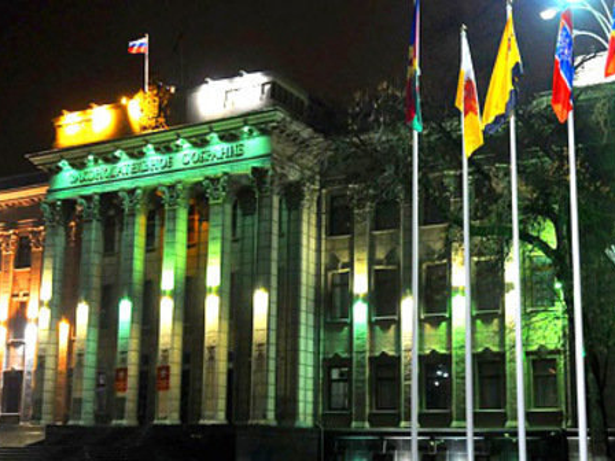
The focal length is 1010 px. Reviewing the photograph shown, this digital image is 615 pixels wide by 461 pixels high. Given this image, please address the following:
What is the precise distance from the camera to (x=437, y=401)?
4363 cm

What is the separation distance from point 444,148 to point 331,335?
14.8 m

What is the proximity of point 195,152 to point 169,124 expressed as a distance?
2.54m

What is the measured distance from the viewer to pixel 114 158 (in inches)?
1954

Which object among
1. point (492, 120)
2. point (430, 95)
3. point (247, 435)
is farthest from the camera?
point (247, 435)

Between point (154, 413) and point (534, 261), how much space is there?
64.9 feet

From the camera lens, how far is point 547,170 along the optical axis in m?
32.7

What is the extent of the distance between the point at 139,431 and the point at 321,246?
1195 centimetres

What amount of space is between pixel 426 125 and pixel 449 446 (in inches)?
599

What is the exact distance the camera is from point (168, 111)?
4890 cm

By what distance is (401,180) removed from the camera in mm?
33185

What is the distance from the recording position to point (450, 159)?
3455cm

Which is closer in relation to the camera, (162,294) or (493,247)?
(493,247)

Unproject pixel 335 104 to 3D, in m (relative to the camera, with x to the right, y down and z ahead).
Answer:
(1.24, -5.54, 44.39)

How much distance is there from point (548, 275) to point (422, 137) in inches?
385

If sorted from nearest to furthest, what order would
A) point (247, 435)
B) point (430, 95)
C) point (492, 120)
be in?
point (492, 120), point (430, 95), point (247, 435)

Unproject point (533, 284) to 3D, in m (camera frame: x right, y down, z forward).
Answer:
(9.24, 2.22, 41.47)

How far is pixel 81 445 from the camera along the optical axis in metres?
45.6

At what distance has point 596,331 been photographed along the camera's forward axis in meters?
32.6

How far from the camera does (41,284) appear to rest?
5253 centimetres

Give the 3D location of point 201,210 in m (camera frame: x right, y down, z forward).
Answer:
(-5.26, -0.98, 49.60)

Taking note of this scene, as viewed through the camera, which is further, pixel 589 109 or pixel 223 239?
pixel 223 239

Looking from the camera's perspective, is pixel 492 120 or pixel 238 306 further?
pixel 238 306
